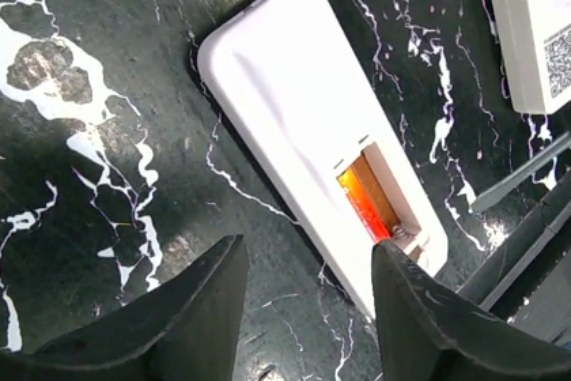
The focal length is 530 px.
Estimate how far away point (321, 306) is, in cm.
21.3
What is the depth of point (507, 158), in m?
0.268
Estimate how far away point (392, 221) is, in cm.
20.7
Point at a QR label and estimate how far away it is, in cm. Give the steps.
Location: (563, 59)
Opposite edges: (559, 32), (566, 89)
Span in pixels = √((566 − 559)² + (89 − 32)²) = 57 px
Real span ≈ 2.7 cm
Depth = focal length × real span ÷ span in pixels = 530 × 2.7 ÷ 57 = 25.1 cm
